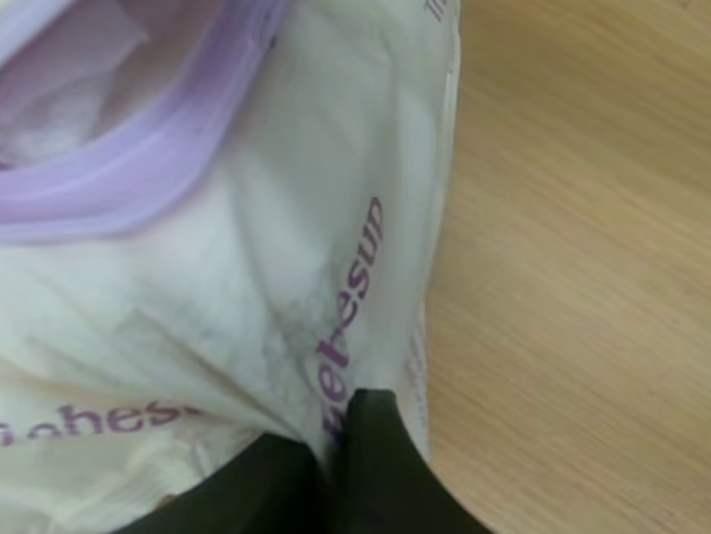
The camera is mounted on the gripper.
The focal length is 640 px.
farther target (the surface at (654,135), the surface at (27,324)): surface at (654,135)
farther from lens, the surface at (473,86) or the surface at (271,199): surface at (473,86)
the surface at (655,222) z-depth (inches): 8.8
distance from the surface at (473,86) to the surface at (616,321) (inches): 4.1
